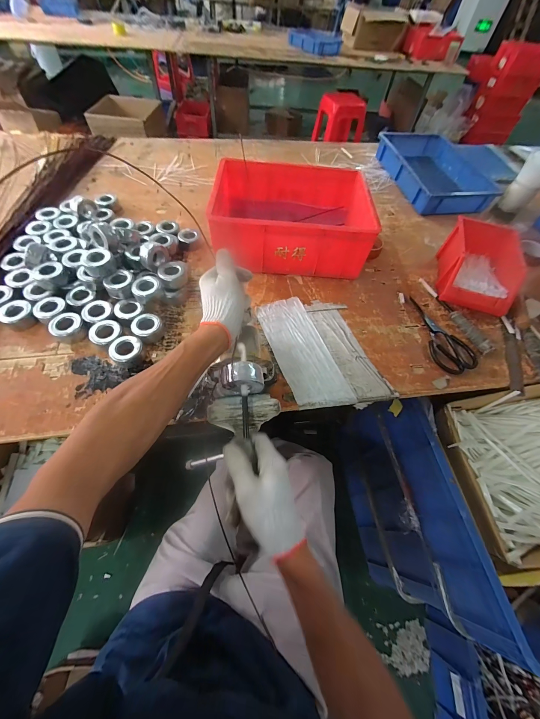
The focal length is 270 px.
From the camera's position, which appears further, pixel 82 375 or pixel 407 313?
pixel 407 313

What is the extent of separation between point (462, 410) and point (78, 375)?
0.874m

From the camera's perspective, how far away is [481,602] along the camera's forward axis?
1.705 ft

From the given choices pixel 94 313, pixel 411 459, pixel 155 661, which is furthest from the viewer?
pixel 411 459

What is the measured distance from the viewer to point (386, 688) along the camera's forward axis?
0.905ft

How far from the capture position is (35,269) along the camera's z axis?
601mm

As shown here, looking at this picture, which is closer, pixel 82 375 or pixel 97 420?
pixel 97 420

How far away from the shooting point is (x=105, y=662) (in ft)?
1.290

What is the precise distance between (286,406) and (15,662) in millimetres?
420

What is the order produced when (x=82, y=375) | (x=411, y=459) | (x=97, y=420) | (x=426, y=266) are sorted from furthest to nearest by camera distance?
(x=426, y=266), (x=411, y=459), (x=82, y=375), (x=97, y=420)

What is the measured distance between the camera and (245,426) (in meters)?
0.368

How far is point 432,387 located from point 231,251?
56.0 cm

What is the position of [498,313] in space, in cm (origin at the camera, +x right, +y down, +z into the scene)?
(56.1, -11.3, 65.4)

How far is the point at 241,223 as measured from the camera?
0.611 metres

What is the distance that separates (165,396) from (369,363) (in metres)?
0.437

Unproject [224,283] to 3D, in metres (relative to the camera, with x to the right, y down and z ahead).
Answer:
(-0.066, -0.112, 0.392)

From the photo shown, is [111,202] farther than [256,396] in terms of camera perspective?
Yes

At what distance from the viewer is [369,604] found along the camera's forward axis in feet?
3.300

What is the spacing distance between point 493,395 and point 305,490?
0.475 meters

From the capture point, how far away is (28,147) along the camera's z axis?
3.416ft

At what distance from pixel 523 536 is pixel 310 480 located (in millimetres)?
434

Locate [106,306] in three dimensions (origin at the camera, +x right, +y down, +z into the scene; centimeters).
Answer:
(-36.4, -11.8, 59.5)

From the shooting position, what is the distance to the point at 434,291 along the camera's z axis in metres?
0.731
